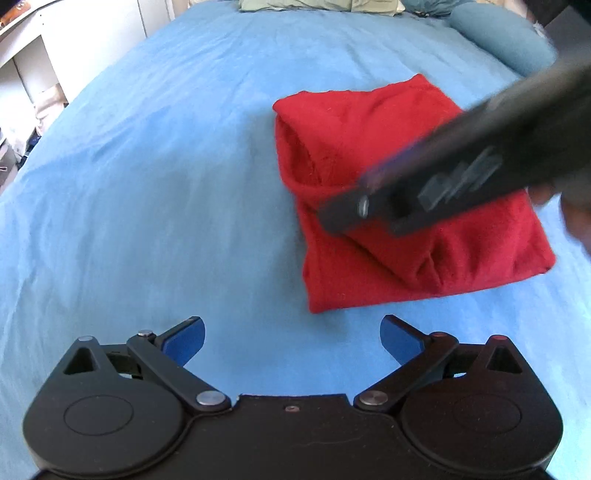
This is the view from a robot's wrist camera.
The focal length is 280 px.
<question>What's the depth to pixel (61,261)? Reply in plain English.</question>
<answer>The distance between the camera and pixel (61,261) comes out to 17.6 centimeters.</answer>
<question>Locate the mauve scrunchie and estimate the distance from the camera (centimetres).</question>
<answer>I don't see a mauve scrunchie.</answer>
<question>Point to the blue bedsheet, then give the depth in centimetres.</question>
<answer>(166,166), 23.1 centimeters</answer>
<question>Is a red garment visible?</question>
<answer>Yes.</answer>
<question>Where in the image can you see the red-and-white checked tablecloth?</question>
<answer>I can't spot any red-and-white checked tablecloth.</answer>
